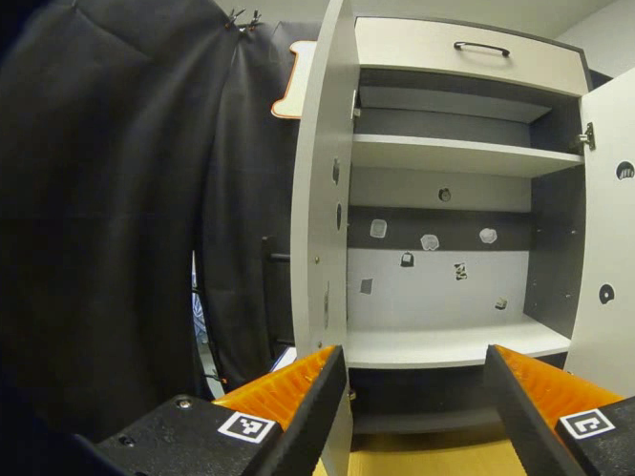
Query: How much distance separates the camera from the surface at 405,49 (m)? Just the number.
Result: 0.45
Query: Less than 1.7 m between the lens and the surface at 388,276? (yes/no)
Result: Yes
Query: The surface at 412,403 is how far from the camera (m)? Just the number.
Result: 0.59
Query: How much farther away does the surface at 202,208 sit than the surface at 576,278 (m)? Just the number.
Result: 0.40
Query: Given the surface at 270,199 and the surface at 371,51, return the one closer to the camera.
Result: surface at 371,51
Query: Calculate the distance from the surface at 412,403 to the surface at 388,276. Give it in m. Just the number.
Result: 0.36
